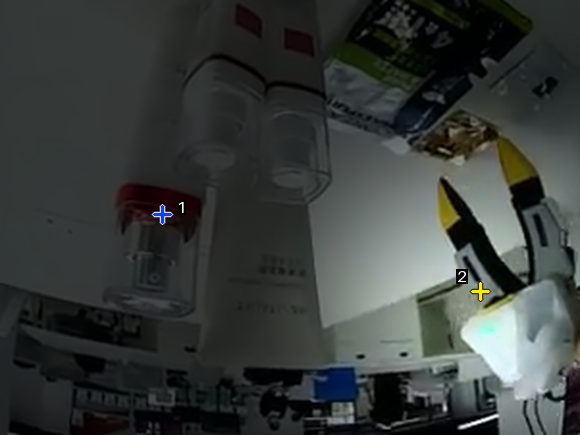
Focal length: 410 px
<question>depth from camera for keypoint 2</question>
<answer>About 32.3 centimetres.</answer>
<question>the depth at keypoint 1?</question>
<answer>About 16.6 centimetres.</answer>
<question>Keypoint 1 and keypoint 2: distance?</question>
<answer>About 27.5 centimetres.</answer>
